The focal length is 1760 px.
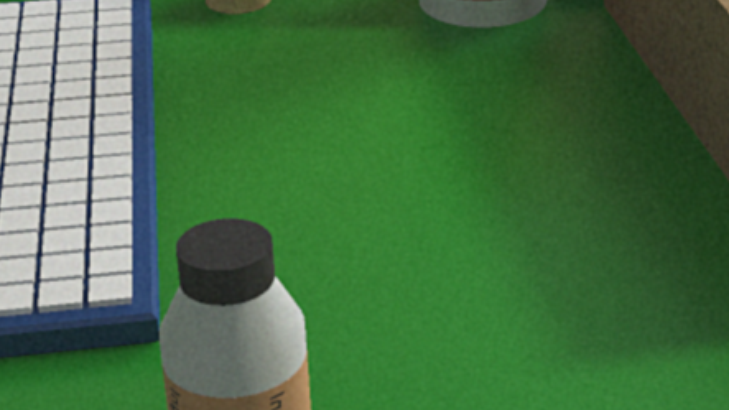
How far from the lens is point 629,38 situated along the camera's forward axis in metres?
0.891

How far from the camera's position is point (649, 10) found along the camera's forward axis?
852 millimetres

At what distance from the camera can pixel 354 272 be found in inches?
28.34

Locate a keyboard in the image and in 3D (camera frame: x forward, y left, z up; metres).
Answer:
[0, 191], at (0.758, 0.155, 0.006)

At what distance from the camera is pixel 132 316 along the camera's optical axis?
67.6cm

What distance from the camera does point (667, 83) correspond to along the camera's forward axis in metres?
0.839

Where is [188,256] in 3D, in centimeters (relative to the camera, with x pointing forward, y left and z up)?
(54.4, 5.4, -1.6)

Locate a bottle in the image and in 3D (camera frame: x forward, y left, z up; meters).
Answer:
[237,389], at (0.550, 0.039, -0.057)

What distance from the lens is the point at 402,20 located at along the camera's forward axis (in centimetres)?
92.1

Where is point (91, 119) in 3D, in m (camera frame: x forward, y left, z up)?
(0.811, 0.125, 0.039)

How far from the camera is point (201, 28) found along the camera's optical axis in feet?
3.022

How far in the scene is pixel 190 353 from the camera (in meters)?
0.549
